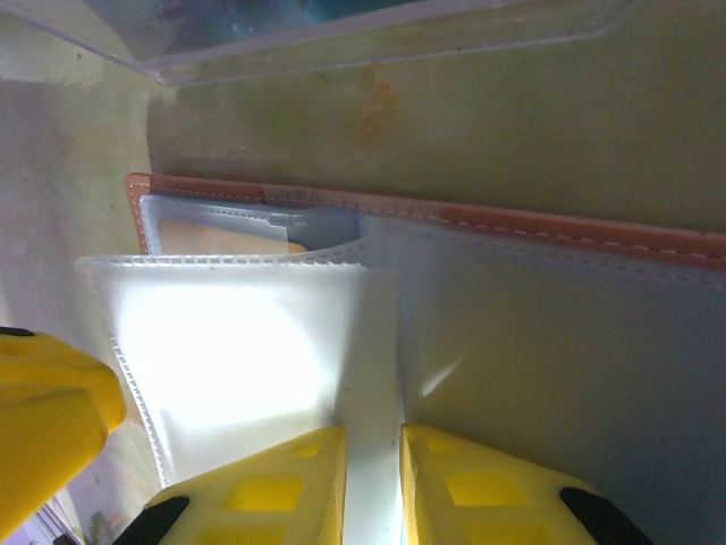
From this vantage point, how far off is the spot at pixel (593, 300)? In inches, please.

2.5 in

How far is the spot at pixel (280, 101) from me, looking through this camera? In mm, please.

91 mm

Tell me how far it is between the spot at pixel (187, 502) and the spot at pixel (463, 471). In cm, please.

4.2 cm

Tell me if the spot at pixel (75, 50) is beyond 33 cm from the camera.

no

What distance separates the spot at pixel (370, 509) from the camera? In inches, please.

4.2 in

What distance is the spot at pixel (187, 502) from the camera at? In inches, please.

2.4 in

